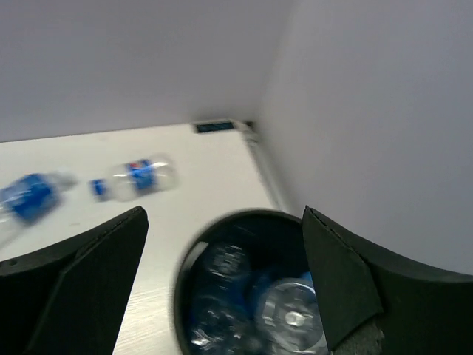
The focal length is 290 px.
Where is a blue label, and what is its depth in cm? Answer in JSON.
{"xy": [30, 196], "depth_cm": 48.5}
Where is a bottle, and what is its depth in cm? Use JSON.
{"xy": [128, 180], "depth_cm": 54.7}
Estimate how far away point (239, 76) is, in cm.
64.5
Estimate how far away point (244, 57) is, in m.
0.606
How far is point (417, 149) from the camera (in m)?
0.359
